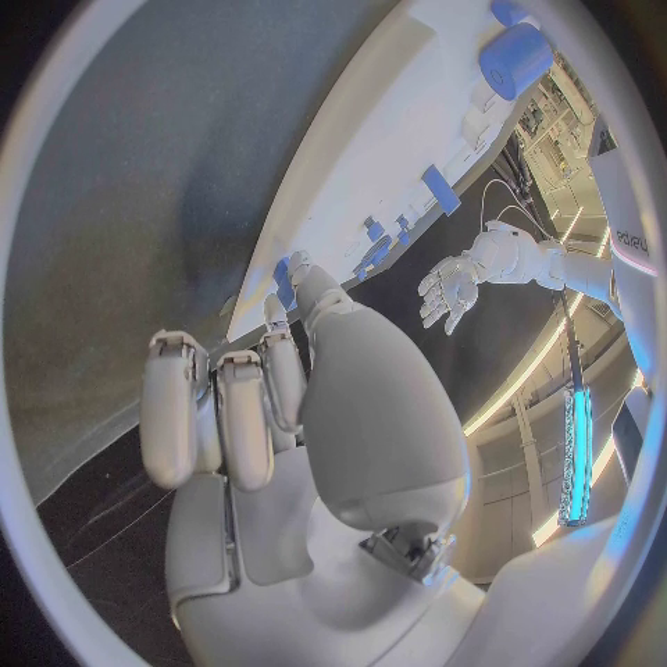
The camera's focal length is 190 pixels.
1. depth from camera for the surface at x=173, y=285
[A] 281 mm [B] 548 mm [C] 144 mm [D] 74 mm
[D] 74 mm
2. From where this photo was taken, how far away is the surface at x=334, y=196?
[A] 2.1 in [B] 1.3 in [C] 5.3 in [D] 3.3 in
[D] 3.3 in
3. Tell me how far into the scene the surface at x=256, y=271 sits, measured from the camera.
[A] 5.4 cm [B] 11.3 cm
[B] 11.3 cm
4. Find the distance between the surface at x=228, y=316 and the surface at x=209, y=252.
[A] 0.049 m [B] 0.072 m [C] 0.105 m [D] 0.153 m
[B] 0.072 m
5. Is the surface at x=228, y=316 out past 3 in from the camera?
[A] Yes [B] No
[A] Yes
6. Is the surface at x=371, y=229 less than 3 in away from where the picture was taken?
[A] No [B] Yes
[A] No
